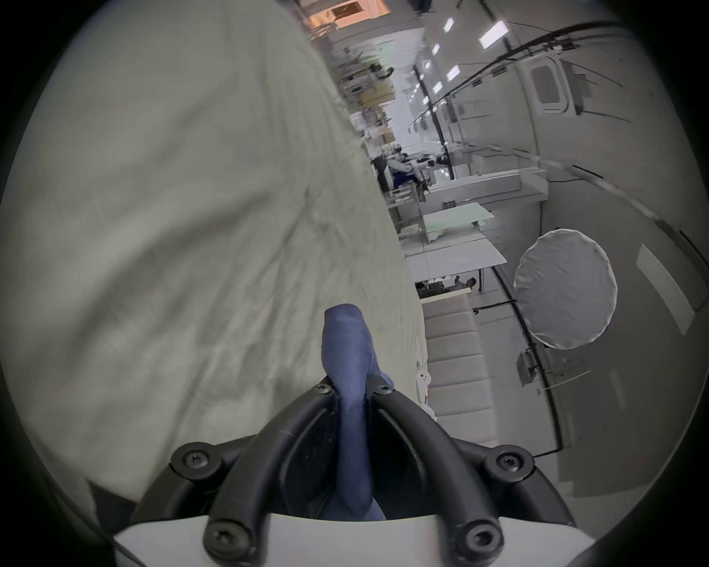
### Now find how far the point at (512, 168) is from the point at (336, 277). (in cm)
783.1 cm

### What depth does the camera see the point at (406, 294) at? (in cm)
102.6 cm

### distance camera the point at (451, 432)
(in cm)
74.9 cm

### Give the depth of the point at (512, 168) relative to the camera. (in cm)
489.0 cm

### please estimate depth for the point at (331, 281)
(in cm)
34.7 cm

### Taking 20 cm as the threshold, is the point at (203, 391) beyond it from the camera?
No

### What's the depth of the point at (286, 320) in this frame? (in cm)
22.3 cm

### So how far away from us is the point at (336, 277) in this picture? (in cm)
36.2 cm

